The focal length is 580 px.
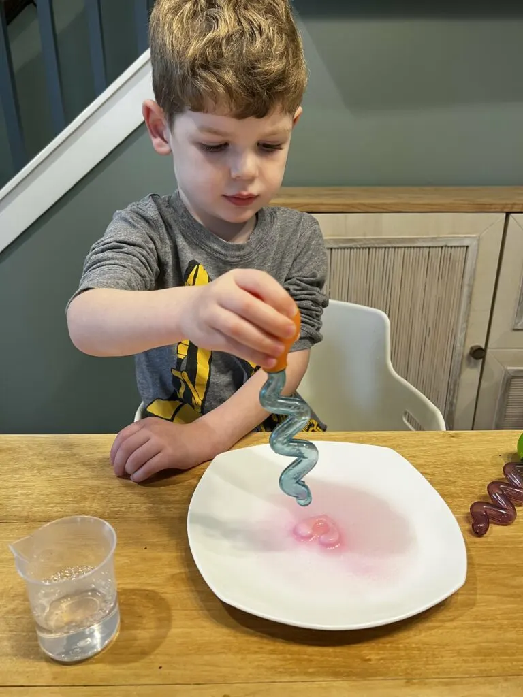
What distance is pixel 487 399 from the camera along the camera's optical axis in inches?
69.4

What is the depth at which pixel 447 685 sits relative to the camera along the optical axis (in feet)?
1.51

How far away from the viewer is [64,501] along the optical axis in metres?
0.68

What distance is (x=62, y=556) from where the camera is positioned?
56cm

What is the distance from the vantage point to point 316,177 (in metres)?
1.77

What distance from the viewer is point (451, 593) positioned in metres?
0.52

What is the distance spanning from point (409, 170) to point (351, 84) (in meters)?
0.31

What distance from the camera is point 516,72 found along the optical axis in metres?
1.67

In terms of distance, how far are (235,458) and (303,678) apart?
0.99 ft

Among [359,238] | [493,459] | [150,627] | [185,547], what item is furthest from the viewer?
[359,238]

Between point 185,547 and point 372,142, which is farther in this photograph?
point 372,142

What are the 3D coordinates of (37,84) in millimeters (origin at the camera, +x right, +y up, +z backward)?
(-778, 920, -2016)

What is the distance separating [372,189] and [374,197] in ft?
0.46

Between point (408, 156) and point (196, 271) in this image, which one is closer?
point (196, 271)

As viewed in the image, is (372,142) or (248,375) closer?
(248,375)

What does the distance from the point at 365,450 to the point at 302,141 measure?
1242 millimetres

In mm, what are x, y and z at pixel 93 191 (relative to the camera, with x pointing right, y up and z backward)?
(-506, 474, -1748)

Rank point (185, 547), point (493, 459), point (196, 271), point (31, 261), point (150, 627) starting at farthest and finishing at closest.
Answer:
point (31, 261)
point (196, 271)
point (493, 459)
point (185, 547)
point (150, 627)

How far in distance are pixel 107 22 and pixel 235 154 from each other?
146 centimetres

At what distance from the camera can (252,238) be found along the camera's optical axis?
1025mm

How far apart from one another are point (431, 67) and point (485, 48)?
0.16 metres

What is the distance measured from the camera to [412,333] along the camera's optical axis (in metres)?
1.67

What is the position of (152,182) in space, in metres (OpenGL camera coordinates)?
(-0.33, 0.50, -1.74)
